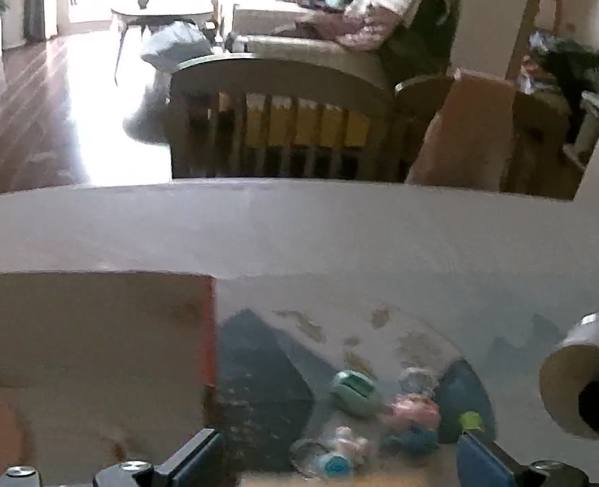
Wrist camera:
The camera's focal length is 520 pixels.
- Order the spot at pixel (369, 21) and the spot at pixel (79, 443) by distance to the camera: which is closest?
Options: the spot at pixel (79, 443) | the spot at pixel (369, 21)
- the spot at pixel (79, 443)
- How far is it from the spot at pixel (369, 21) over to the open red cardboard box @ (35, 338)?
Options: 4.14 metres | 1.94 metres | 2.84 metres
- 1.94 metres
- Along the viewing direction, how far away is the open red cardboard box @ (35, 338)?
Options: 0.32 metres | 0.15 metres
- 0.32 metres
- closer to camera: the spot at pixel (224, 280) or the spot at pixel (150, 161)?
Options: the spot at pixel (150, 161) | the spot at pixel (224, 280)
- the spot at pixel (224, 280)
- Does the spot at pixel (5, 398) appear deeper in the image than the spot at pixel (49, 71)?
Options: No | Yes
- No
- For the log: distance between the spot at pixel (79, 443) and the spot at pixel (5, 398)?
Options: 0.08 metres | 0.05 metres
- 0.08 metres
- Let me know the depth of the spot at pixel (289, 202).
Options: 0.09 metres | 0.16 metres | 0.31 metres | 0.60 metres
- 0.60 metres
